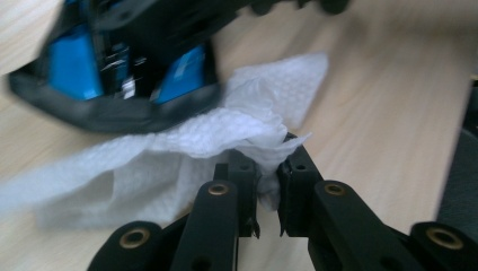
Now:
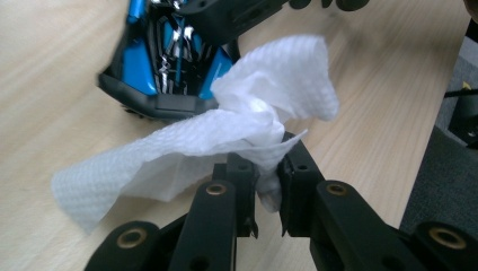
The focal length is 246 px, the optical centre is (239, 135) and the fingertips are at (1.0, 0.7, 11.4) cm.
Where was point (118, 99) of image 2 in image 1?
[38, 108]
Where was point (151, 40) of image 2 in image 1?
[97, 30]
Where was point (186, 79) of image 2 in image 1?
[140, 77]
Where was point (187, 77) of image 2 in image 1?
[143, 74]
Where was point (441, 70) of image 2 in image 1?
[463, 59]
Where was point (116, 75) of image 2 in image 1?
[42, 72]
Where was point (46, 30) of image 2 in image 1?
out of view
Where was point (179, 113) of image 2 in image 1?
[127, 121]
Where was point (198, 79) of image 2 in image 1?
[157, 78]
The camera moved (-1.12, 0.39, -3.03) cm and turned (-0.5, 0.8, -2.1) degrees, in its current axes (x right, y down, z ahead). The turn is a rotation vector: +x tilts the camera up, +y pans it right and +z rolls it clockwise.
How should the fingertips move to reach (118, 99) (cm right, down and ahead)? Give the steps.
Same point in image 1: (38, 108)
Lens distortion: small
Without the rotation = (38, 108) rotated by (0.5, -0.8, 2.1) degrees = (33, 98)
Disparity in x = 33 - 118 = -85 px
Pixels from centre = 33 - 239 = -206 px
Depth = (focal length * move right - pixels from centre * move ahead) / disparity = (246 * (-1.12) - (-206) * (-3.03)) / (-85) = (-275.52 - 624.18) / (-85) = -899.7 / (-85) = 10.6 cm
Right of the camera = (x - centre x) * depth / focal length = (118 - 239) * 10.6 / 246 = -5.2 cm
Down from the camera = (y - centre y) * depth / focal length = (99 - 135) * 10.6 / 246 = -1.6 cm
From the fingertips = (right, down, depth) - fingertips = (-5.2, -1.6, 10.6) - (1.0, 0.7, 11.4) = (-6.2, -2.3, -0.8) cm
Would closing now pinch that exact spot? no
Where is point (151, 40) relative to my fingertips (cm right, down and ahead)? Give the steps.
Same point in image 1: (97, 30)
Lens distortion: small
Without the rotation = (97, 30) rotated by (0.5, -0.8, 2.1) degrees = (96, 21)
Disparity in x = 96 - 151 = -55 px
Pixels from centre = 96 - 239 = -143 px
Depth = (focal length * move right - pixels from centre * move ahead) / disparity = (246 * (-1.12) - (-143) * (-3.03)) / (-55) = (-275.52 - 433.29) / (-55) = -708.81 / (-55) = 12.9 cm
Right of the camera = (x - centre x) * depth / focal length = (151 - 239) * 12.9 / 246 = -4.6 cm
Down from the camera = (y - centre y) * depth / focal length = (40 - 135) * 12.9 / 246 = -5.0 cm
From the fingertips = (right, down, depth) - fingertips = (-4.6, -5.0, 12.9) - (1.0, 0.7, 11.4) = (-5.6, -5.7, 1.5) cm
Would closing now pinch that exact spot? no
